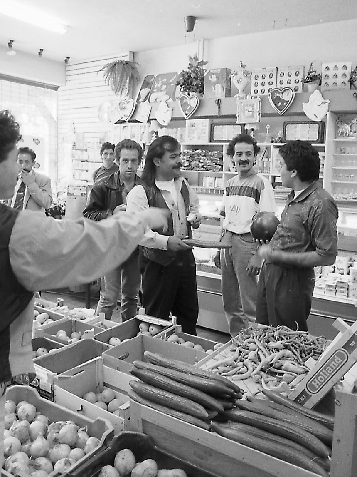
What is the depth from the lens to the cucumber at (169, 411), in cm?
172.6
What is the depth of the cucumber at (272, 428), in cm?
156.9
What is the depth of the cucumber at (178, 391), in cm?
177.4
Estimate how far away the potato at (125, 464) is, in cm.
173.5
